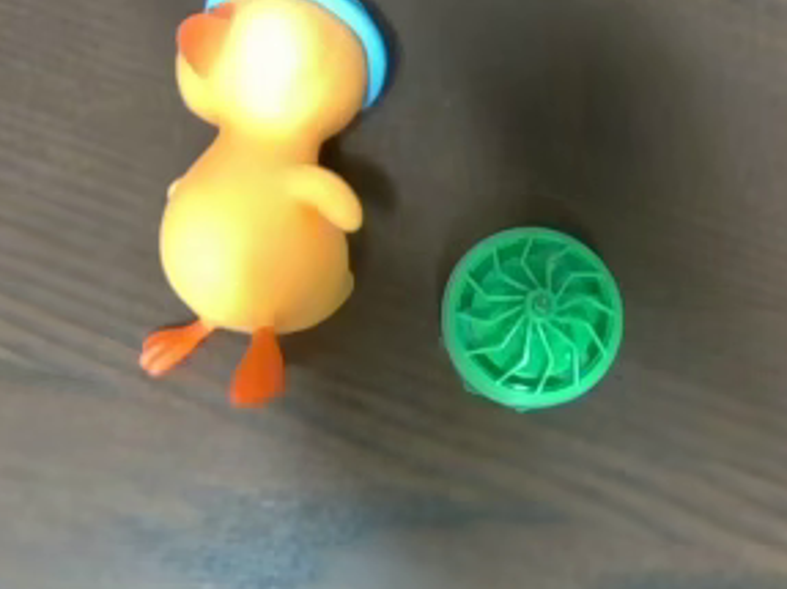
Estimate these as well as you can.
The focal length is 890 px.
Determine whether the green toy located at (533, 294) is narrower than 3 inches. Reply YES or NO.
YES
How far are the duck located at (281, 53) and the green toy located at (533, 294) from each other?
approximately 3.7 inches
what is distance of the duck located at (281, 53) to the camera
approximately 9.3 inches
What distance separates the green toy located at (533, 294) from the camera?
approximately 9.8 inches
